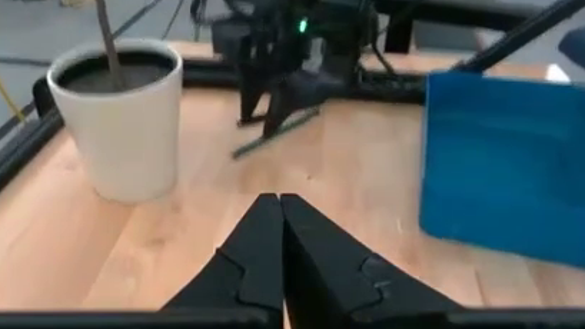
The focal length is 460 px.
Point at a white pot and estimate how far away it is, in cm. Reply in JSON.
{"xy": [123, 125], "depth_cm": 42.4}
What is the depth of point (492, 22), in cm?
83.5
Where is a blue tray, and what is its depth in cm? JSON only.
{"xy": [491, 155], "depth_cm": 55.7}
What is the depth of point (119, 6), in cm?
372.2
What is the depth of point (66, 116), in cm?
43.7
